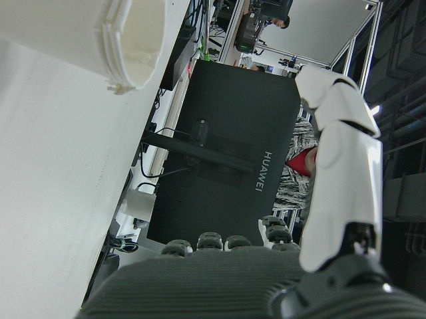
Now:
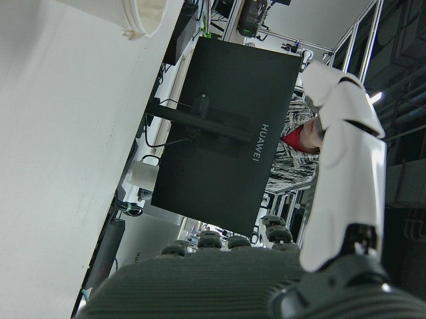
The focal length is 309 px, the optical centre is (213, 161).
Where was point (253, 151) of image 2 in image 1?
[256, 181]
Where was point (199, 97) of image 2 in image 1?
[197, 123]
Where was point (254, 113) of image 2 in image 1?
[256, 140]
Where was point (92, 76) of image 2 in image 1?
[78, 117]
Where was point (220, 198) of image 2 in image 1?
[221, 231]
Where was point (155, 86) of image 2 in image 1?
[151, 112]
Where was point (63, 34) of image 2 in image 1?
[40, 77]
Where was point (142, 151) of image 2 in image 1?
[137, 179]
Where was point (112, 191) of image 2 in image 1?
[103, 233]
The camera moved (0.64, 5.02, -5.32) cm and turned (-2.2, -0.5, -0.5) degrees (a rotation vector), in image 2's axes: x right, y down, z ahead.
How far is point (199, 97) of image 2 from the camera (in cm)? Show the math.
In image 1: (197, 123)
Lens distortion: small
Corrected for the turn = (197, 123) rotated by (2.2, 0.5, 0.5) degrees = (200, 111)
Parallax in y = 111 - 97 = 14 px
Pixels from centre = 111 - 161 = -50 px
Depth = (focal length · move down - pixels from centre · move ahead) / parallax = (309 · 5.02 - (-50) · (-5.32)) / 14 = (1551.18 - 266) / 14 = 1285.18 / 14 = 91.8 cm
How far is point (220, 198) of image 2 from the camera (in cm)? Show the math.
In image 1: (221, 231)
Lens distortion: small
Corrected for the turn = (221, 231) rotated by (2.2, 0.5, 0.5) degrees = (223, 219)
Parallax in y = 219 - 198 = 21 px
Pixels from centre = 219 - 161 = 58 px
Depth = (focal length · move down - pixels from centre · move ahead) / parallax = (309 · 5.02 - 58 · (-5.32)) / 21 = (1551.18 - (-308.56)) / 21 = 1859.74 / 21 = 88.6 cm
